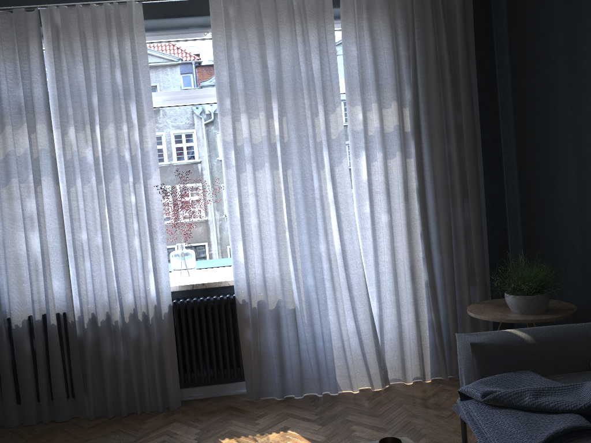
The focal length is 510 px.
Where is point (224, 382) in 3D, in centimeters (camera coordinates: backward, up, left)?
(-374, -111, 52)

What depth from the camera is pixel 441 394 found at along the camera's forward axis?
3.37 meters

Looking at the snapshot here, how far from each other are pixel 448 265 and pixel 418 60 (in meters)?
1.45

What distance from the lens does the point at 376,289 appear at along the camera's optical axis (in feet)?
11.8

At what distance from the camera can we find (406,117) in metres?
3.53

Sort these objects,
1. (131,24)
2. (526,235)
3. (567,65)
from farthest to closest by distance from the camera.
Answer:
1. (526,235)
2. (131,24)
3. (567,65)

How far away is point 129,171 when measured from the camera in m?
3.45

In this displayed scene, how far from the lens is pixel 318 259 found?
3.51m

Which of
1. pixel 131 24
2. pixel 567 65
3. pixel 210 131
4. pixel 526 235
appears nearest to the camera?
pixel 567 65

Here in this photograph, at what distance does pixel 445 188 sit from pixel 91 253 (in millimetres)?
2458

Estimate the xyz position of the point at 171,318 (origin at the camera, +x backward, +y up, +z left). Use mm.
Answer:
(-3532, -615, 855)

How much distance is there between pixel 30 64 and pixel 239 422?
2716mm

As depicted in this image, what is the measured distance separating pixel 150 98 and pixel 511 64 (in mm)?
2507

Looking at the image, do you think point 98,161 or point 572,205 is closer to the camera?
point 572,205

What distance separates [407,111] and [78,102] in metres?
2.21

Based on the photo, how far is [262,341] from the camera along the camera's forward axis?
11.7ft

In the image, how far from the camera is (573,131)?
117 inches

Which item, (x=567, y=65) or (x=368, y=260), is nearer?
(x=567, y=65)

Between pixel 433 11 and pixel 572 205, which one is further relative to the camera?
pixel 433 11

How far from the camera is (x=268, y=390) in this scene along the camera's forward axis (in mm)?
3585

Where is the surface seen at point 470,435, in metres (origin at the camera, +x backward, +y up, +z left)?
(-2.77, -1.12, -0.94)

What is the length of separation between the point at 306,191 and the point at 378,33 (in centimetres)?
119

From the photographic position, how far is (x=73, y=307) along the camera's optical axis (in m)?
3.43
